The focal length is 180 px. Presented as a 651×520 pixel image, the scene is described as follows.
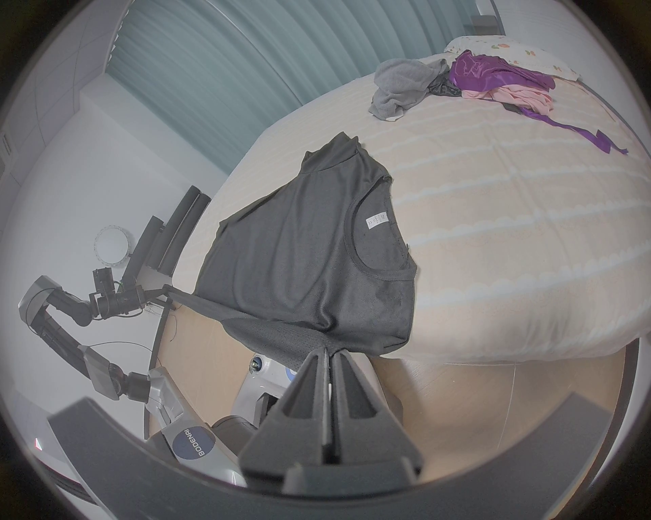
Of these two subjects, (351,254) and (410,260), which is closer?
(410,260)

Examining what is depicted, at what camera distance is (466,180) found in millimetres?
196

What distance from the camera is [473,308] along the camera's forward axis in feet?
0.46

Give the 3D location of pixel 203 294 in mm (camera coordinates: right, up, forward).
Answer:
(-353, -100, 441)

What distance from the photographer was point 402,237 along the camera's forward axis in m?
0.22

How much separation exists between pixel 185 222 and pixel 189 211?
0.16 meters

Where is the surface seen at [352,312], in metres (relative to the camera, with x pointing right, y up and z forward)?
(0.033, -0.063, 0.206)

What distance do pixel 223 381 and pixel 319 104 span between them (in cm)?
175.5

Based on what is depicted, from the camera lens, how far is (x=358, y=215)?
27.2 centimetres

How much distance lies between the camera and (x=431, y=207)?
212mm

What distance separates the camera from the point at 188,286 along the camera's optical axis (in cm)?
56.5

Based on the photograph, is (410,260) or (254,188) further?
(254,188)

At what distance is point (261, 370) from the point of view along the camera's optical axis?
421 mm

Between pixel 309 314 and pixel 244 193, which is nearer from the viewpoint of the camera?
pixel 309 314

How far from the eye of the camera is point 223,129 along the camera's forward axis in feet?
5.25

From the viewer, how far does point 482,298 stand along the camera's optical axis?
13.8cm

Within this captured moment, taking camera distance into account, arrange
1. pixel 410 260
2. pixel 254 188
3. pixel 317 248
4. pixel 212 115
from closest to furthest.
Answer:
1. pixel 410 260
2. pixel 317 248
3. pixel 254 188
4. pixel 212 115

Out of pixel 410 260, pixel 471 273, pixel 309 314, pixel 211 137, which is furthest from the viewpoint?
pixel 211 137

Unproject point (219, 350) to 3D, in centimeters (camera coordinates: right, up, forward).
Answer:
(-70.5, -60.2, 97.9)

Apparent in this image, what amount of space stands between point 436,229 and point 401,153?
0.611 feet

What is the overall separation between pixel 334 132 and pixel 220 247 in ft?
1.66

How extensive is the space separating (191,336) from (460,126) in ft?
6.61

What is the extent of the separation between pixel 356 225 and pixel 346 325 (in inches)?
5.80
